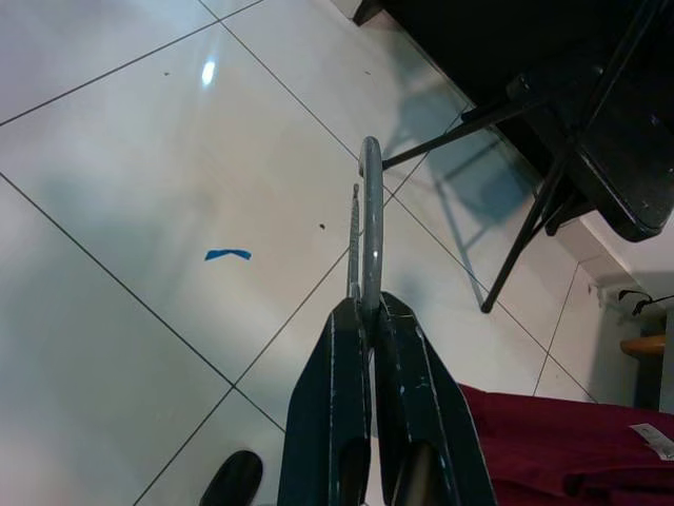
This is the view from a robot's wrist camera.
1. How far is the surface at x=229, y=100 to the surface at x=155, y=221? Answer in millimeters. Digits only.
312
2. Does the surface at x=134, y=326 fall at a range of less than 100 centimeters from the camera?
yes
